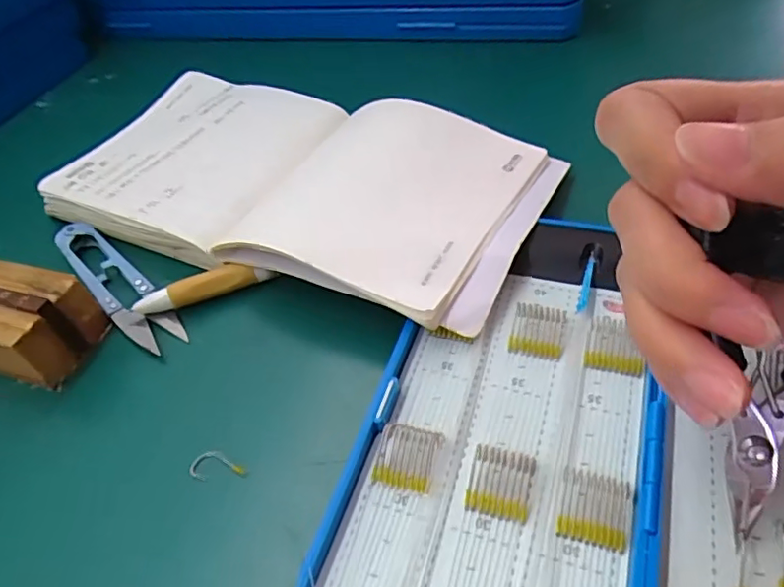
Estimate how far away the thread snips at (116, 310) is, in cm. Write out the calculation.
Opposite edges: (60, 228), (161, 355)
Physical size ≈ 7.5 cm
Apparent size = √((161 − 60)² + (355 − 228)²) = 162 px
Focal length ≈ 580 px
Distance from the camera = focal length × physical size ÷ apparent size = 580 × 7.5 ÷ 162 = 26.9 cm
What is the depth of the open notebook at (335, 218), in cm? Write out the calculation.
Opposite edges: (40, 181), (493, 298)
Physical size ≈ 23.0 cm
Apparent size = √((493 − 40)² + (298 − 181)²) = 468 px
Distance from the camera = focal length × physical size ÷ apparent size = 580 × 23.0 ÷ 468 = 28.5 cm
